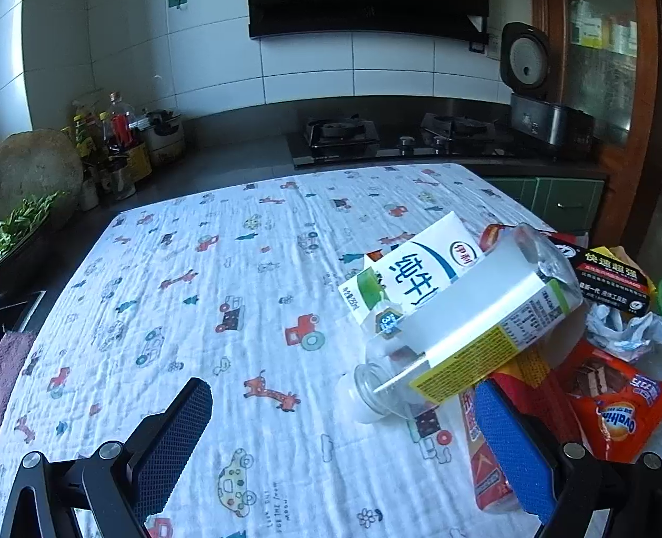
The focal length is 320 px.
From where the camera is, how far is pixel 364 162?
741 millimetres

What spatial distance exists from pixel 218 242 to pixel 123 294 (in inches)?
5.99

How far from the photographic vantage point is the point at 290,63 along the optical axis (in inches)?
38.55

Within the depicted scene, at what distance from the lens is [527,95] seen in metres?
0.947

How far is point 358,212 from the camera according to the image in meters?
0.482

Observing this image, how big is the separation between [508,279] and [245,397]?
0.670 feet

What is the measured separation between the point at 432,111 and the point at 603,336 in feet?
3.925

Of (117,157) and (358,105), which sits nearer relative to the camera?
(117,157)

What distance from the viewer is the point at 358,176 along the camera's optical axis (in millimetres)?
618

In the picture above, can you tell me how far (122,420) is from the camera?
212 mm

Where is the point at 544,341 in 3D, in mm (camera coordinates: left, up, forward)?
(-157, -51, 197)

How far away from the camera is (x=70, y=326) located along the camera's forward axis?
314 millimetres

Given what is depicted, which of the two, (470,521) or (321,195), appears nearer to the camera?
(470,521)

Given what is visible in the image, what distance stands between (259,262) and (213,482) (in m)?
0.263

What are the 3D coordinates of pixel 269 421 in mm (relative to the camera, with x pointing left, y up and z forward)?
(46, -111, 216)

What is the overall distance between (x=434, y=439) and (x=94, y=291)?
0.452 meters

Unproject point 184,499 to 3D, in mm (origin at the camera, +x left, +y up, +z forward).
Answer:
(102, -153, 162)

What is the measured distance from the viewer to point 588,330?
0.201 metres

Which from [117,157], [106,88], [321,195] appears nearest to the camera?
[321,195]

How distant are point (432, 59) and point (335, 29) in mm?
403

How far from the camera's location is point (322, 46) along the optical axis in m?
0.959

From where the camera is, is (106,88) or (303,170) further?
(106,88)

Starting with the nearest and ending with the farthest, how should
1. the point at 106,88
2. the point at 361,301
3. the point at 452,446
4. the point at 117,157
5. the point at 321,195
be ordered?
the point at 452,446 → the point at 361,301 → the point at 321,195 → the point at 117,157 → the point at 106,88
